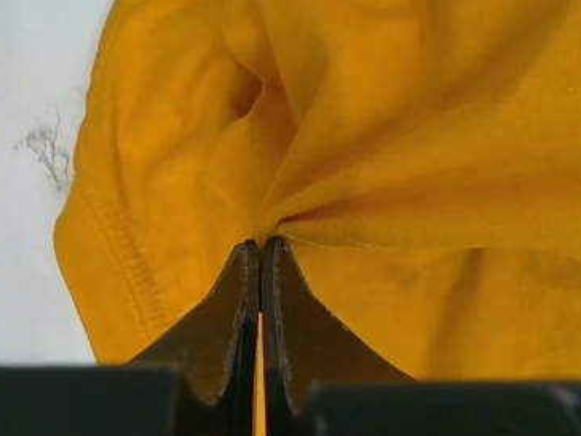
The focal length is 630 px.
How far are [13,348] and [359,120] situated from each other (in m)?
0.15

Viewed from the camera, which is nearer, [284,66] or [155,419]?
[155,419]

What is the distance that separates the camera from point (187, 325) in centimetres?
9.4

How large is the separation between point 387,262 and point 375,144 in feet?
0.13

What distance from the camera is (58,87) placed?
0.20m

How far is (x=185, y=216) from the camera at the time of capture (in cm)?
19.4

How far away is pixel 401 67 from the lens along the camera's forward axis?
0.16 m

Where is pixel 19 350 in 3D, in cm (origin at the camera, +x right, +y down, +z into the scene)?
(-9.6, 4.7, 22.1)

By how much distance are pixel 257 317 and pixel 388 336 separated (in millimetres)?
93

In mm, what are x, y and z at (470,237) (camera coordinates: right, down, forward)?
(44, 5, 155)

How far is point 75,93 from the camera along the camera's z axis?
201 millimetres

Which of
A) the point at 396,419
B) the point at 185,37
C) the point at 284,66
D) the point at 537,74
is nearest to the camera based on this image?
the point at 396,419

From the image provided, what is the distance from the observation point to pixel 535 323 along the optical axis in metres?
0.18

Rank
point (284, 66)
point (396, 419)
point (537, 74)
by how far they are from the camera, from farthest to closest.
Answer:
point (284, 66) → point (537, 74) → point (396, 419)

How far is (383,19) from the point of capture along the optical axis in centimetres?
16.0

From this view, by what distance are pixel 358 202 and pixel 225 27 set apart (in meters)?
0.06

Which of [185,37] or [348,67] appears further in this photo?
[185,37]

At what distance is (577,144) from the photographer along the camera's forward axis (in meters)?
0.15

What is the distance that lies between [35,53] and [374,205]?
125 millimetres

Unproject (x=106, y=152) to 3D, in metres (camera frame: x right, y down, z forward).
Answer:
(-0.057, -0.020, 0.192)

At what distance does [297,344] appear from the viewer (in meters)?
0.09

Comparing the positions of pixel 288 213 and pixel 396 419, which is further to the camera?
pixel 288 213
